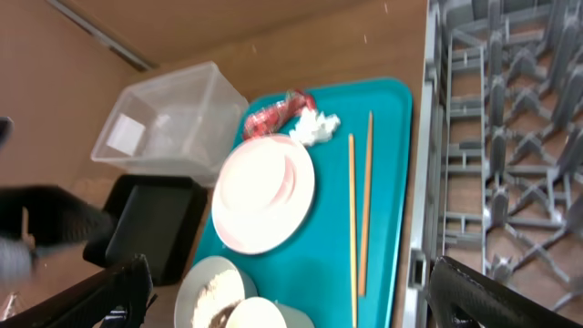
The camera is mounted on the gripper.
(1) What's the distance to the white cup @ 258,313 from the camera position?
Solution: Around 293 millimetres.
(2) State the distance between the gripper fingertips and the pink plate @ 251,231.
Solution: Around 346 millimetres.
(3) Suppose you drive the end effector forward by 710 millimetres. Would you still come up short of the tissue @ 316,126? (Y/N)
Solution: N.
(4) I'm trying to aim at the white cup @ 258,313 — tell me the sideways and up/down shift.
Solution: Left: 31 millimetres; down: 187 millimetres.
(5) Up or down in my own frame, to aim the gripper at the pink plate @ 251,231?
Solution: Down.
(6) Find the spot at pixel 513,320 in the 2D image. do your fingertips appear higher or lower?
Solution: Higher.
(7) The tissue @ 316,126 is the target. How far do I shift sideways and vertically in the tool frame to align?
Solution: Right: 38 millimetres; down: 60 millimetres.
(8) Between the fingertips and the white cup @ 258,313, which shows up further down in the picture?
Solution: The white cup @ 258,313.
